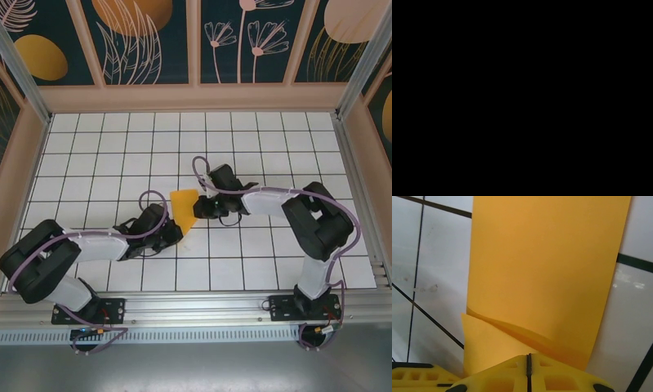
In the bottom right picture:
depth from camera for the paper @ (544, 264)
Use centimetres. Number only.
10.4

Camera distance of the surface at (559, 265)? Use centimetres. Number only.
9.9

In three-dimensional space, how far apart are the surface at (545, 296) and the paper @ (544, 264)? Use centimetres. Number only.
1.8

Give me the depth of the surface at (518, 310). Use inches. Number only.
4.6

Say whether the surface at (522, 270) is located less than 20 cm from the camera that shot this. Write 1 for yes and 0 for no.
1

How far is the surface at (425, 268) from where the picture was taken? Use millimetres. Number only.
179

